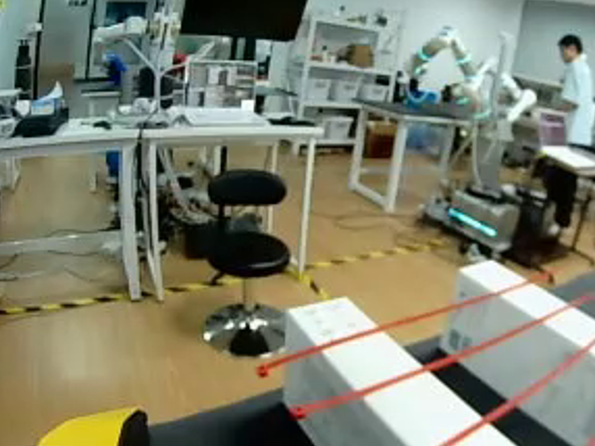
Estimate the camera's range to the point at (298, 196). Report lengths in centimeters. 348.6 centimeters
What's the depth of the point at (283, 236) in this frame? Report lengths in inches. 108.2 inches
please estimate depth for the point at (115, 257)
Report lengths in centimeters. 228.6 centimeters
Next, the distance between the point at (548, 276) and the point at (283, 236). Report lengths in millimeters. 1684 millimeters
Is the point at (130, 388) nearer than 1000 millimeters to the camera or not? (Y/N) N
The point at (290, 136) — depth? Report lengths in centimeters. 187.6 centimeters
